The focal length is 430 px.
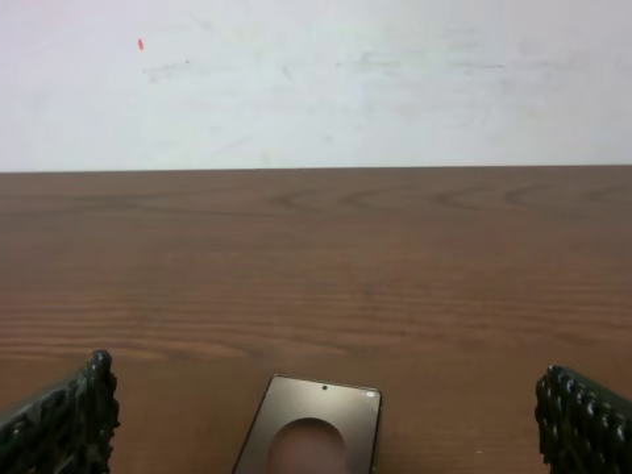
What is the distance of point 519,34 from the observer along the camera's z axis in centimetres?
53.2

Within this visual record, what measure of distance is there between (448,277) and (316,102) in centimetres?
30.8

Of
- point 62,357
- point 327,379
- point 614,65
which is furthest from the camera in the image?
point 614,65

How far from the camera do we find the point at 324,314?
0.355m

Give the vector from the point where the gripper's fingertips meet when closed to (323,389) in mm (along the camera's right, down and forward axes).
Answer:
(0, 65, 183)

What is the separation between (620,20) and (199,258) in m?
0.596

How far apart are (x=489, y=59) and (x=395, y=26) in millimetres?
133

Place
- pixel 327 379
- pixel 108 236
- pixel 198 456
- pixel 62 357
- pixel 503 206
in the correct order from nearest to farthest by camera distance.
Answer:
pixel 198 456, pixel 327 379, pixel 62 357, pixel 108 236, pixel 503 206

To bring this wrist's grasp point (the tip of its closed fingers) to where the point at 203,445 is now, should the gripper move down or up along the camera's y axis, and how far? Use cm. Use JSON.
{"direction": "down", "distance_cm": 9.1}

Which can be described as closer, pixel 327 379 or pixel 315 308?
pixel 327 379

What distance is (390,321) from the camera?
1.128 ft

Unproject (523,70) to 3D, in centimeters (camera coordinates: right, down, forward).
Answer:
(27.8, -22.3, 55.5)

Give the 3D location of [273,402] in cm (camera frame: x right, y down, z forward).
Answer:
(-2.7, 10.5, 27.2)

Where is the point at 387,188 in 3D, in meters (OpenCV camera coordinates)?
(0.094, -0.063, 0.555)

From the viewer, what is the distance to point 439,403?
278mm

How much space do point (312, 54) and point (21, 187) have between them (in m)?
0.415

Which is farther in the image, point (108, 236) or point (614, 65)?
point (614, 65)

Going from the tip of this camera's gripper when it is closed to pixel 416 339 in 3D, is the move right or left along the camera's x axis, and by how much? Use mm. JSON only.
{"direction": "right", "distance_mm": 74}

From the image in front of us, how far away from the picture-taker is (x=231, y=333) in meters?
0.339

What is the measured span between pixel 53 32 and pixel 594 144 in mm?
740

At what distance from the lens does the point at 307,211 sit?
50.8 cm

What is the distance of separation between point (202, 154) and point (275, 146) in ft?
0.341

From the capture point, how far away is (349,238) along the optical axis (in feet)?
1.489

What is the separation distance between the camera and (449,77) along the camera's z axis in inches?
21.97

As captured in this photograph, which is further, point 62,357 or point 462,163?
point 462,163

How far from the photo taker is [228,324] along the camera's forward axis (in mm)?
348

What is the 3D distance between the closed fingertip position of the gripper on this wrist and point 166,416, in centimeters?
22.2
